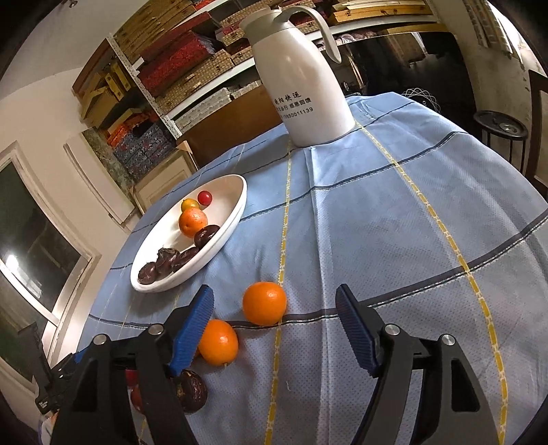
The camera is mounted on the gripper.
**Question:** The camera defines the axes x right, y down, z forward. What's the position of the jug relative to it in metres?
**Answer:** 0.051, -0.253, 0.296

